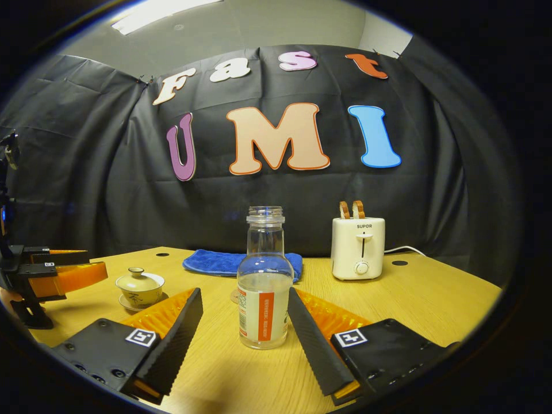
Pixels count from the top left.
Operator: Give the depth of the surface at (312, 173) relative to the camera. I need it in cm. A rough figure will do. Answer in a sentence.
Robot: The estimated depth of the surface at (312, 173) from the camera is 62 centimeters.
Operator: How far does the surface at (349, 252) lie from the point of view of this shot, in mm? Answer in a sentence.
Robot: The depth of the surface at (349, 252) is 388 millimeters.
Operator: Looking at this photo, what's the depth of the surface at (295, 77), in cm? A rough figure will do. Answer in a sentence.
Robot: Looking through the camera, the surface at (295, 77) is about 63 centimeters away.
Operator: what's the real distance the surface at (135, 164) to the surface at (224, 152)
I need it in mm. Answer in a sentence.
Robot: The segment joining the surface at (135, 164) and the surface at (224, 152) has a length of 555 millimeters.
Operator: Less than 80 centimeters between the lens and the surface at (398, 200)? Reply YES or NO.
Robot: YES
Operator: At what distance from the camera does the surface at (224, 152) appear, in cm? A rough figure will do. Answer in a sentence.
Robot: The camera sees the surface at (224, 152) at a depth of 69 centimeters.
